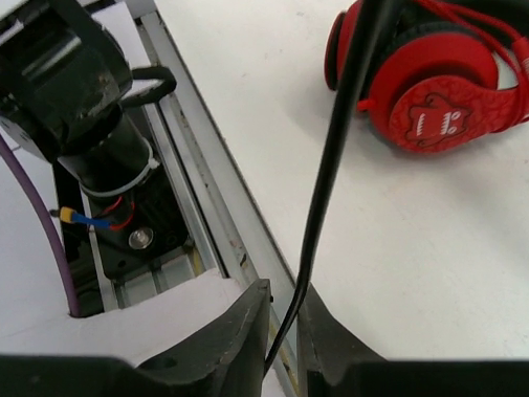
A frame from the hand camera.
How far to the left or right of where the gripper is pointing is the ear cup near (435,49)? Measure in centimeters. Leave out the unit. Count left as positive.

-8.9

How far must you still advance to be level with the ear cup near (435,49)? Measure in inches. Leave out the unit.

6.8

